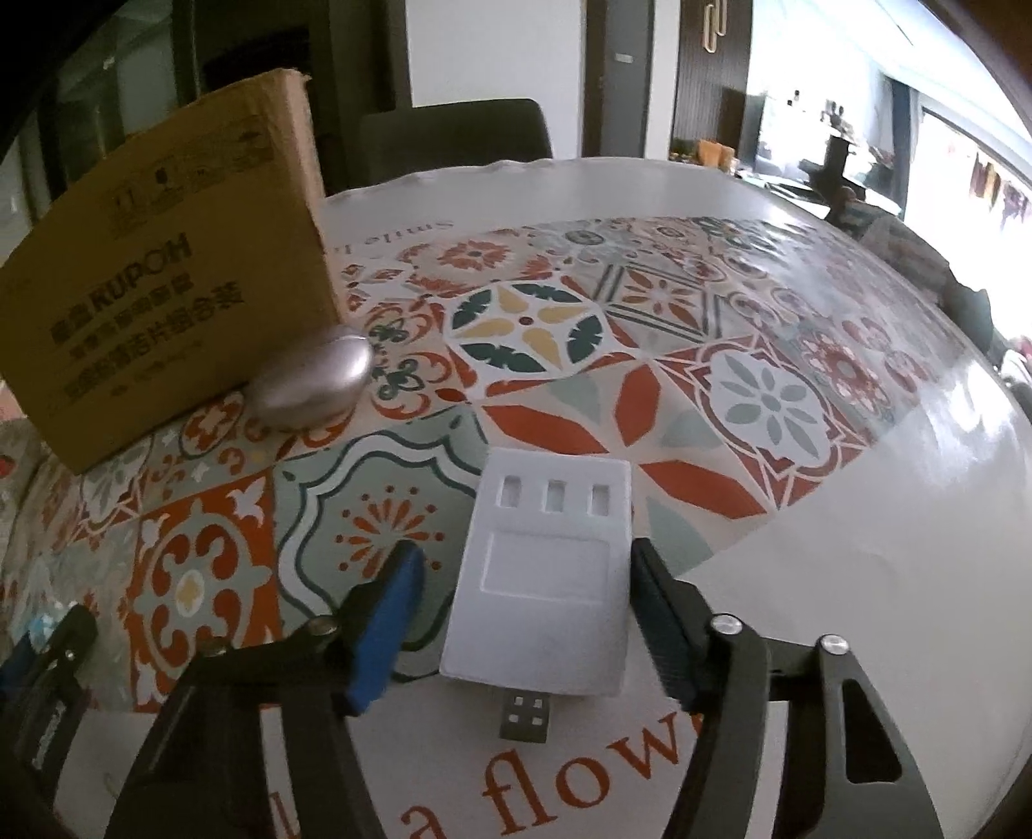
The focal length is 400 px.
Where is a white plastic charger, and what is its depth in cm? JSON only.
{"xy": [539, 610], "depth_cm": 9.9}
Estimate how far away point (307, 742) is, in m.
0.041
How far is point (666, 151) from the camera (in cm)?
201.0
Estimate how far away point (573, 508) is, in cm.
11.7
